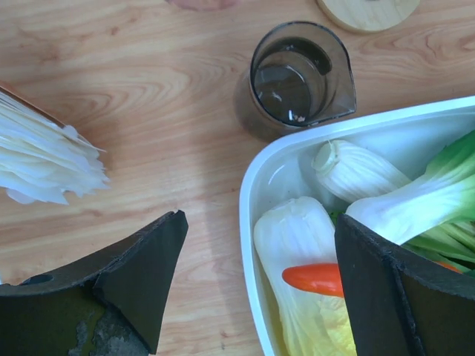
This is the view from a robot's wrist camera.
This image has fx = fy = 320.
By how much, and which way, is the filters at (21, 141) off to the side of the gripper? Answer: Left: 16.5cm
how far ahead along the gripper direction is the filters at (21, 141) Answer: 7.9cm
